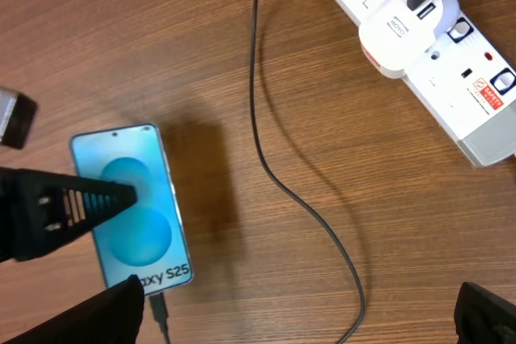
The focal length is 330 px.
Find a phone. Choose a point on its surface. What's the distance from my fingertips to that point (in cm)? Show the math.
Where the fingertips would meet: pixel (298, 297), depth ≈ 9.5 cm
Phone: pixel (118, 153), depth ≈ 27.3 cm
Forward = object depth - fingertip depth = 27.3 - 9.5 = 17.8 cm
Right of the fingertips ≈ -15.3 cm
Down from the fingertips ≈ -5.5 cm
Straight-line distance = sqrt(forward^2 + right^2 + down^2) = sqrt(17.8^2 + (-15.3)^2 + (-5.5)^2) = 24.1 cm
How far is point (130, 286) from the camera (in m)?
0.088
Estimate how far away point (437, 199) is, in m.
0.292
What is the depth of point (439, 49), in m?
0.260
